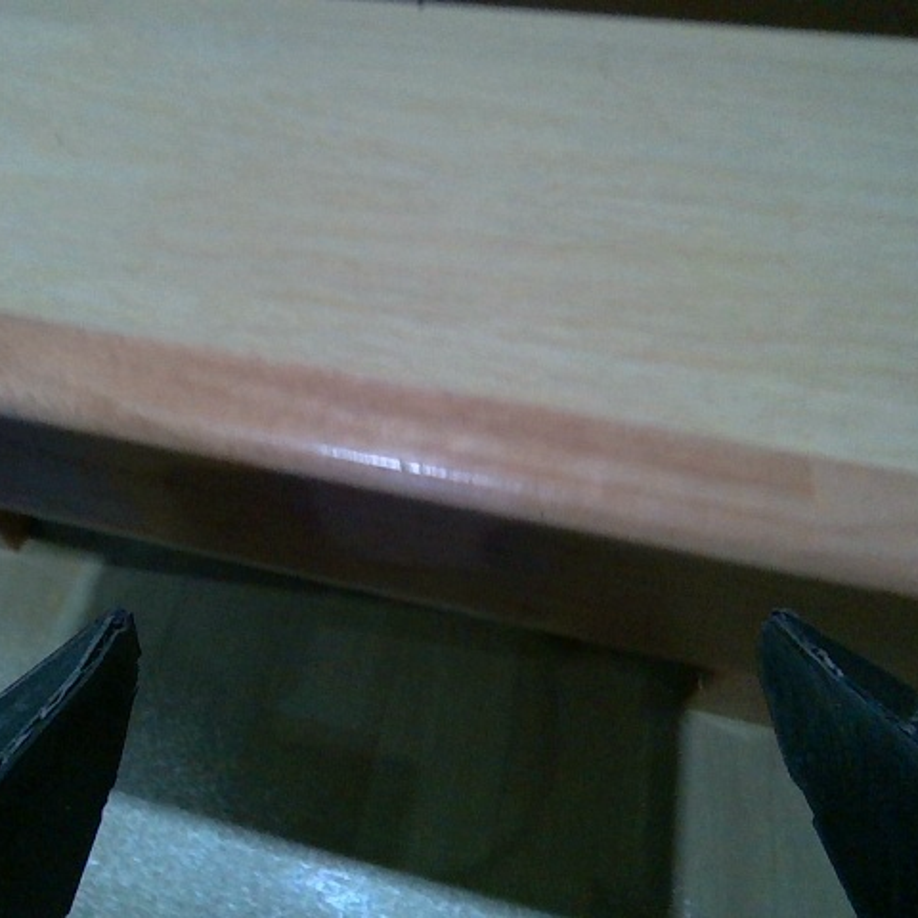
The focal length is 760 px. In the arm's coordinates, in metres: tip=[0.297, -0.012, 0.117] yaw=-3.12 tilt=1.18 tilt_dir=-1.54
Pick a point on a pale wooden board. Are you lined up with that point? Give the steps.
Pale wooden board: pixel (381, 247)
Spot straight below the gripper: (430, 710)
Error right in the image ≈ -0.009 m
Error up in the image ≈ 0.109 m
Image right, in the arm's axes = (cos(yaw), sin(yaw)) = (cos(-3.12), sin(-3.12)) = (-1.000, -0.022)
Image up, in the arm's axes = (-sin(yaw), cos(yaw)) = (0.022, -1.000)
Move = error right × image right + error up × image up = -0.009 × (-1.000, -0.022) + 0.109 × (0.022, -1.000) = (0.011, -0.109) m
Goal = tip + move = (0.297, -0.012) + (0.011, -0.109) = (0.308, -0.121) m
Distance to move = √(0.011² + (-0.109)²) = 0.110 m
Lined up (within 0.02 m)? 0.110 ≥ 0.02, so no
